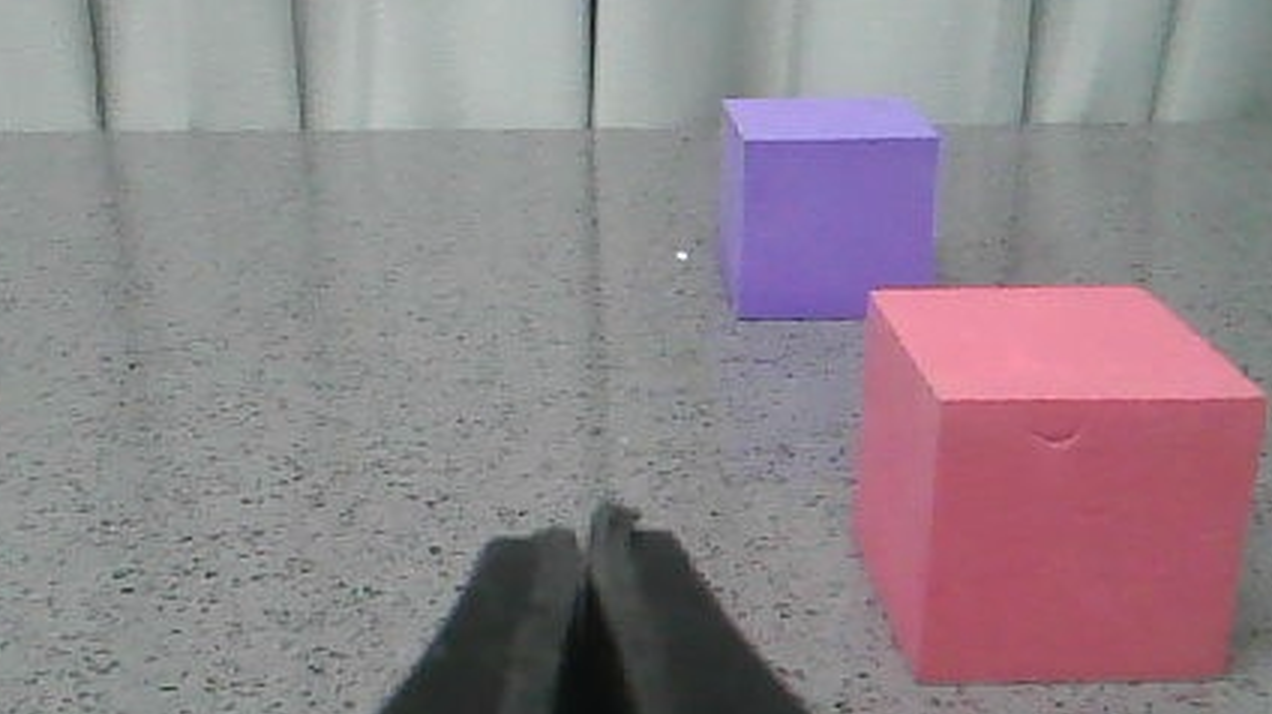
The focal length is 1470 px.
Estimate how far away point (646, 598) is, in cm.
10.6
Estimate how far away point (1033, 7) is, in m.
0.714
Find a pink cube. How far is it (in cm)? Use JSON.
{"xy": [1060, 454], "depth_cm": 26.9}
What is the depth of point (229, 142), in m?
0.704
